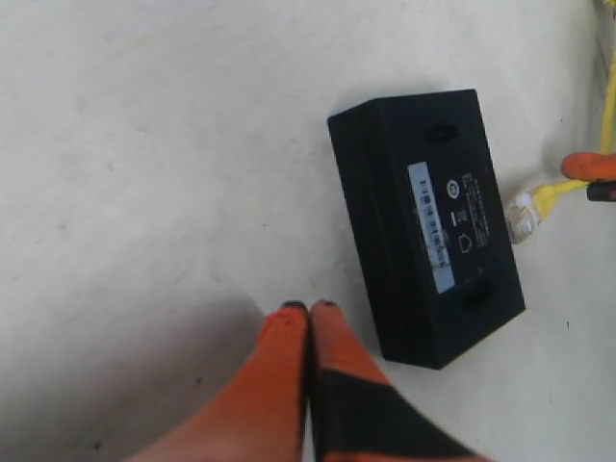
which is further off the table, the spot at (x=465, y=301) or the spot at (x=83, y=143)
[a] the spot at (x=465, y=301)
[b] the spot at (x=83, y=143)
[a]
